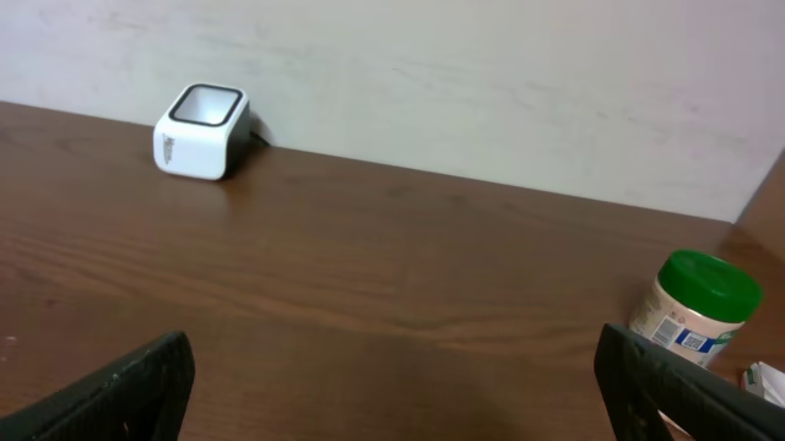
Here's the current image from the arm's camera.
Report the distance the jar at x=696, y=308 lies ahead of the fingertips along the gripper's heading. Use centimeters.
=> 18.8
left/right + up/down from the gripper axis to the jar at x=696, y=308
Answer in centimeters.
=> 24.6 to the right, 12.6 down
